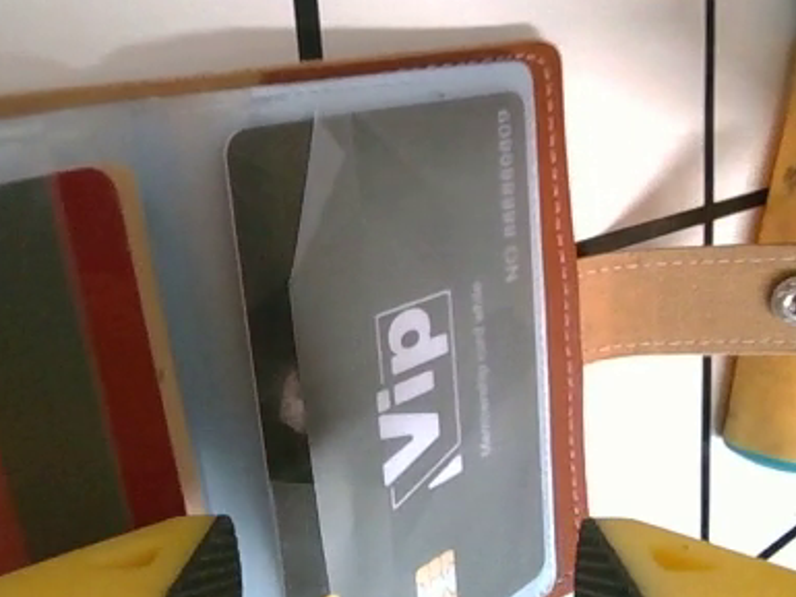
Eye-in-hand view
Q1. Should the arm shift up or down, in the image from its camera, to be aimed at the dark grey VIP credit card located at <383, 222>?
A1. up

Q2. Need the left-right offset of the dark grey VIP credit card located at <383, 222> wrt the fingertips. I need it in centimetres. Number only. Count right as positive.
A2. -0.3

